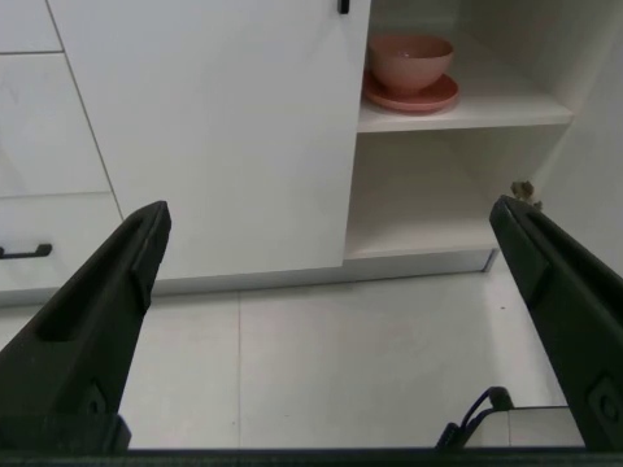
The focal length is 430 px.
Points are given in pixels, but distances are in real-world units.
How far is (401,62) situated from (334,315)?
19.70 inches

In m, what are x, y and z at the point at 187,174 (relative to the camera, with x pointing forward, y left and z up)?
(0.671, 0.195, 0.093)

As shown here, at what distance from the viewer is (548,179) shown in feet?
2.618

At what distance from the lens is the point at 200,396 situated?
2.496 ft

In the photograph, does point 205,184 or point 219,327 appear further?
point 219,327

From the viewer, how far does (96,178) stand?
65.9 centimetres

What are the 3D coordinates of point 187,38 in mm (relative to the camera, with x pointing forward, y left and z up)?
(545, 159, 250)

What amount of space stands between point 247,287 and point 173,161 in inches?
14.29

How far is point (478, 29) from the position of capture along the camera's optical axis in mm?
976

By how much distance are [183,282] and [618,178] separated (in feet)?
2.605

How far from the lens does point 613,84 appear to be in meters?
0.651

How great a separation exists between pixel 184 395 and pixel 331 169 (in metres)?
0.479

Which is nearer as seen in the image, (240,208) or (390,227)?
(240,208)

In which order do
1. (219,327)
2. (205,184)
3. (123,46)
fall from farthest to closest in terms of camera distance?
1. (219,327)
2. (205,184)
3. (123,46)

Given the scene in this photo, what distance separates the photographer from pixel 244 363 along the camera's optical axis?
0.810 m

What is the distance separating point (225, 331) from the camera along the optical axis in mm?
857

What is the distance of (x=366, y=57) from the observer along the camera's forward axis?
0.782 meters

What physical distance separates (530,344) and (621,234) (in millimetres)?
299

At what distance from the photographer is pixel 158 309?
88.2cm

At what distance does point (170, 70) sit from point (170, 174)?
16.3 cm

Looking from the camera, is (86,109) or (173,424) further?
(173,424)

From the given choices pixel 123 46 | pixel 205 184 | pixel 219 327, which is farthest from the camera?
pixel 219 327

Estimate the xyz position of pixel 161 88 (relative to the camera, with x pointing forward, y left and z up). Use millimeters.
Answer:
(583, 205, 198)
